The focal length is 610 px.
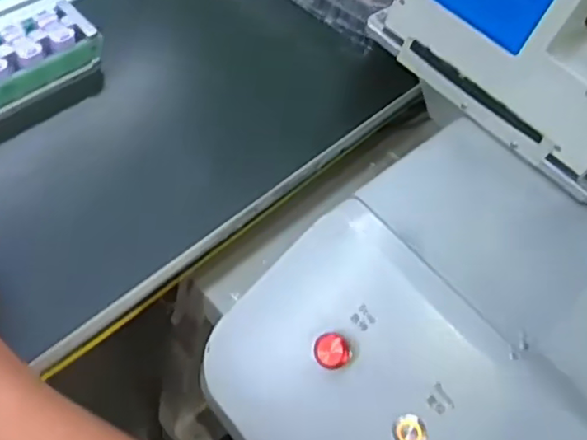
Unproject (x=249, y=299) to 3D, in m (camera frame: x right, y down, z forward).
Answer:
(-0.036, 0.060, 0.473)

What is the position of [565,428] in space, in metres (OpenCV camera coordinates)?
(0.163, 0.125, 0.411)

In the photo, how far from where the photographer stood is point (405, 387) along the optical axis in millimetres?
435

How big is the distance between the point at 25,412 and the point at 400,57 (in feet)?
1.360

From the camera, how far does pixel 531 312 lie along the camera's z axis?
0.436 meters

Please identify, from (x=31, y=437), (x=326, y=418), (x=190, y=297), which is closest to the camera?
(x=31, y=437)

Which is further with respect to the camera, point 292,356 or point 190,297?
point 190,297

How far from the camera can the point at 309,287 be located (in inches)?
18.08

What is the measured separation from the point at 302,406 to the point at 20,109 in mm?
345

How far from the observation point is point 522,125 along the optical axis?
1.675 feet

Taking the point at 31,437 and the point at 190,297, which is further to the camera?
the point at 190,297

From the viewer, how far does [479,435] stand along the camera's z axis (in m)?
0.420

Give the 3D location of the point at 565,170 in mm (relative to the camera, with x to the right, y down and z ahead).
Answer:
(209, -40, 506)

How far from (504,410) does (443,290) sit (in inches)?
3.20

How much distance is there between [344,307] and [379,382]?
0.054 meters

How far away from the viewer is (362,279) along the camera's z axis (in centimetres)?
44.7

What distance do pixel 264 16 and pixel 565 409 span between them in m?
0.550

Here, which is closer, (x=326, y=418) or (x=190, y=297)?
(x=326, y=418)

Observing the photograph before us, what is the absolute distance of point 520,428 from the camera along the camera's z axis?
0.416 metres

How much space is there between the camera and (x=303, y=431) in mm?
455

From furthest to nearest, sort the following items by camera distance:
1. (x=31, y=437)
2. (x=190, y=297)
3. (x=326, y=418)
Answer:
(x=190, y=297), (x=326, y=418), (x=31, y=437)

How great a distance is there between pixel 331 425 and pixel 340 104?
0.380m

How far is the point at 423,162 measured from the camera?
50.3cm
